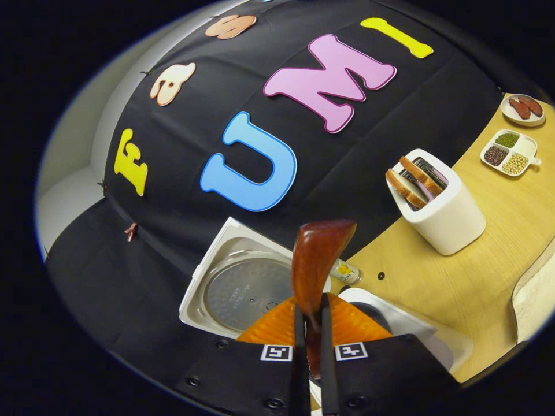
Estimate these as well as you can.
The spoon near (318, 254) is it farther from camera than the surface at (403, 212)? No.
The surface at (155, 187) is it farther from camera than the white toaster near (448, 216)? Yes.
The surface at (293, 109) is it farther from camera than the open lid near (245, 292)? Yes.
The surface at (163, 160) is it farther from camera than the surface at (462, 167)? Yes.
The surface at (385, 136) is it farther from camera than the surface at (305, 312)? Yes.
